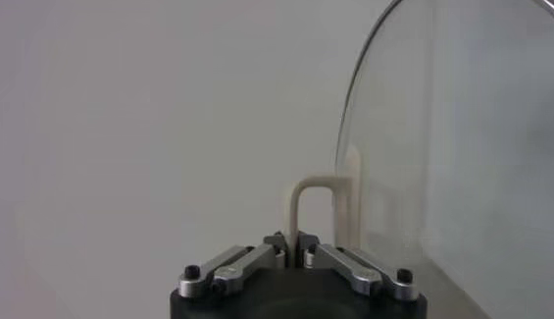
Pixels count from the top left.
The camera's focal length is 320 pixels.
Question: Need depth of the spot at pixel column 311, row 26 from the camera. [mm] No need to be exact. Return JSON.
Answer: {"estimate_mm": 534}

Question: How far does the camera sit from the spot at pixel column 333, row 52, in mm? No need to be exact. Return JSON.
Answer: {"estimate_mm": 538}

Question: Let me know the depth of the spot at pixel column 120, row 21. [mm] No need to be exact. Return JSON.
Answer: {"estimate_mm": 534}

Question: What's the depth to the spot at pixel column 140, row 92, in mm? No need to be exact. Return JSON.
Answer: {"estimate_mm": 548}

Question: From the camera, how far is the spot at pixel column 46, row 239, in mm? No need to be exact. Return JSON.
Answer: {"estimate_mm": 580}

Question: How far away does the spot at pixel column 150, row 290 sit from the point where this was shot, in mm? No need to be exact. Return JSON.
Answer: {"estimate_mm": 594}

